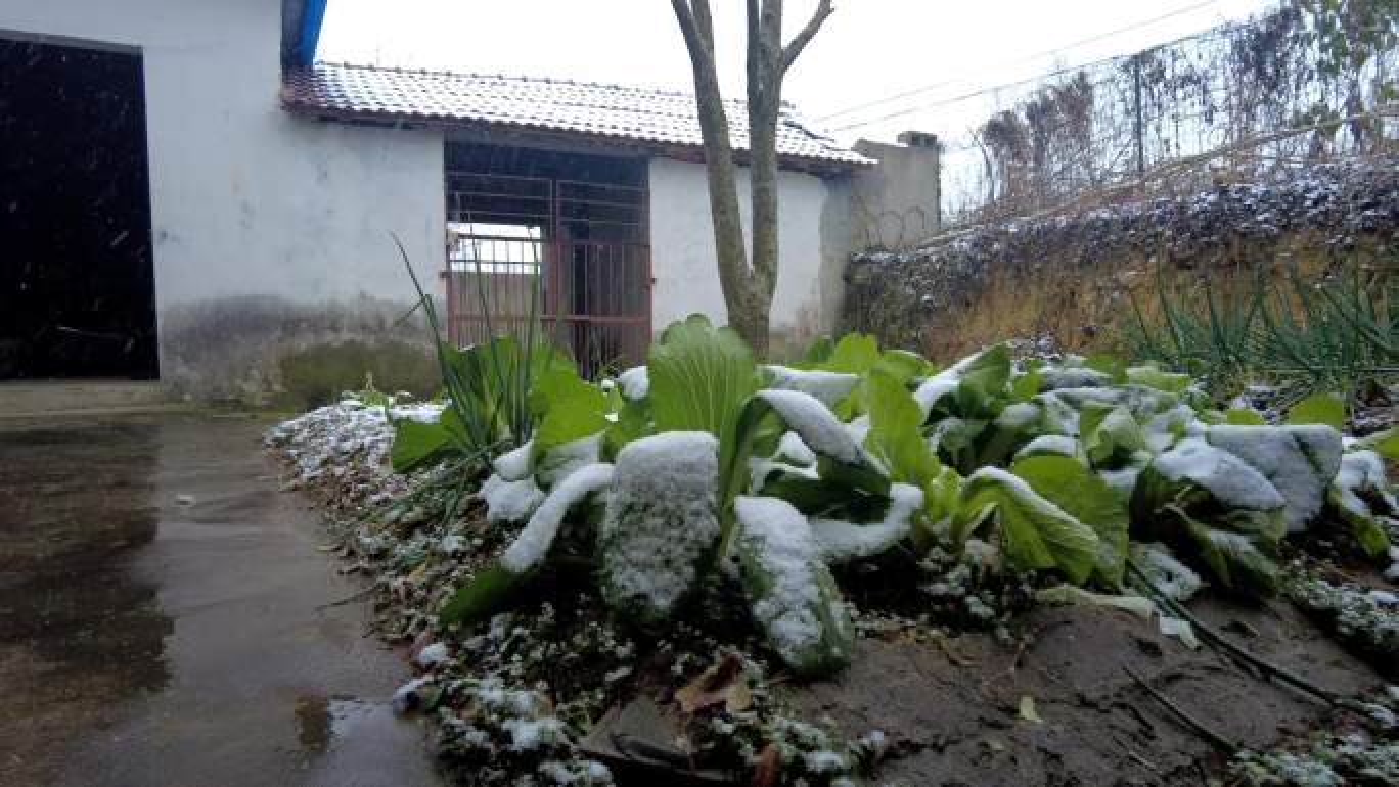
Using depth, how far is the green leafy vegetable at (1027, 526) from the snow-covered cabbage at (659, 524)? Use millimeters. Digits only.

364

The snow-covered cabbage at (659, 524) is how far from the camera? Use millimeters. Digits only.

934

How far does the green leafy vegetable at (1027, 526) lie from the point of view of this shot? Use millimeters. Digits only.

988

Report the depth value at the point at (692, 379). Use millimeters. Digits only.

1022

how far between the point at (708, 373) and the point at (692, 379)
Use millimeters. Digits only.

18

